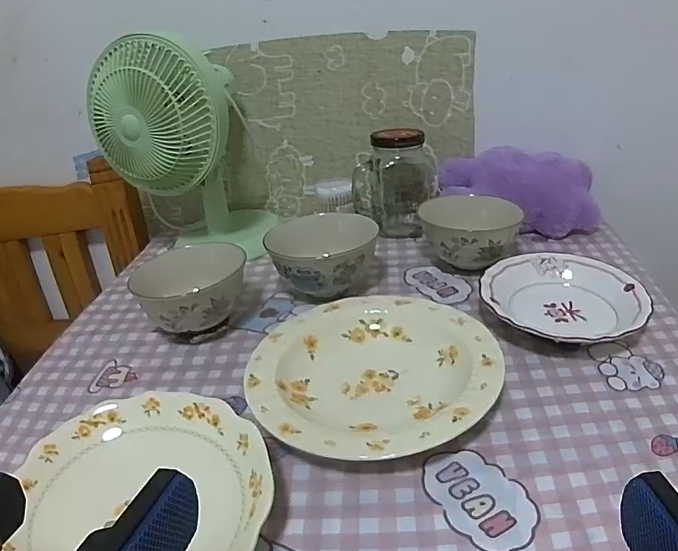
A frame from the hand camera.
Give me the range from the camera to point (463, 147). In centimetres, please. 73.4
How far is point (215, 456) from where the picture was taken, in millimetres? 347
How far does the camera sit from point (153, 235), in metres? 0.876
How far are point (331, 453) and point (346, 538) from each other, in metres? 0.057
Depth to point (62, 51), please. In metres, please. 0.735
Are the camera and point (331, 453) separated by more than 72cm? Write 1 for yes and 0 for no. 0
